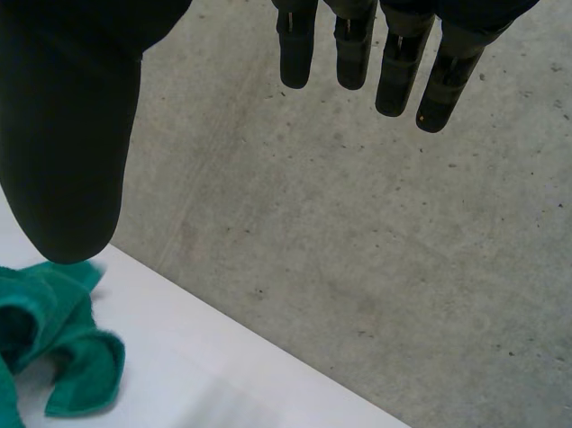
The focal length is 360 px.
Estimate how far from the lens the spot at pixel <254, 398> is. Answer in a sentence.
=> The camera is 524 millimetres from the spot at pixel <254, 398>.
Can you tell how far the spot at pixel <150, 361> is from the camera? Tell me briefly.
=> Estimated at 488 millimetres.
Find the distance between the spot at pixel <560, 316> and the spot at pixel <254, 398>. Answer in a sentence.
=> It's about 516 millimetres.
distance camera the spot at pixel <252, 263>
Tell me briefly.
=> Estimated at 680 millimetres.
